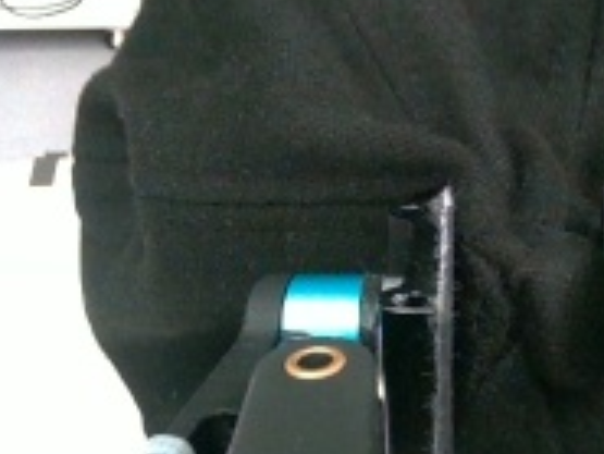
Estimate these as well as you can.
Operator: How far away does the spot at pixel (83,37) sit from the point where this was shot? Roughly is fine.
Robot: Close to 90 inches.
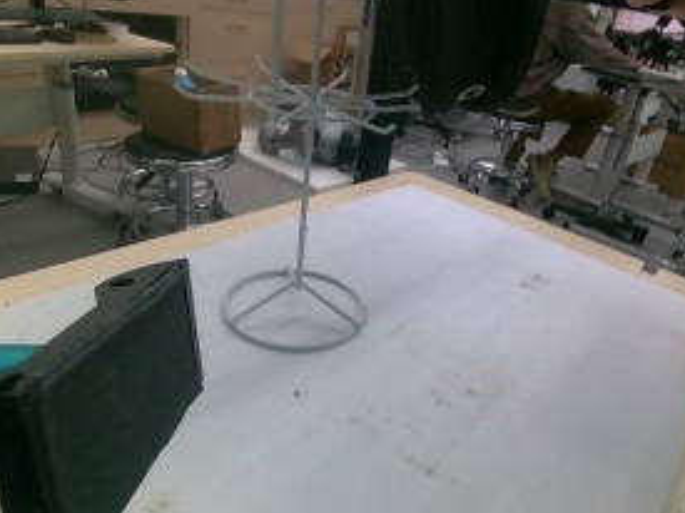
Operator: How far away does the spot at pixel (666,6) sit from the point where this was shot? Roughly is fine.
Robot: Close to 18 inches.
